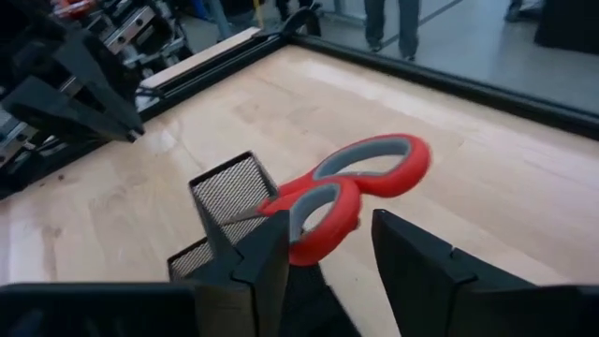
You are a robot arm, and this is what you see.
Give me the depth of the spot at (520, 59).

Approximately 183.1cm

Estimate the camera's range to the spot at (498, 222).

Approximately 25.7cm

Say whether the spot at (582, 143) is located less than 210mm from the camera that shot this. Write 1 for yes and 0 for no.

0

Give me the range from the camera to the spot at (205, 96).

Approximately 52.8cm

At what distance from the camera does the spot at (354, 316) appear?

Approximately 22.8cm

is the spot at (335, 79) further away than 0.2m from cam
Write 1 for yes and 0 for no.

1

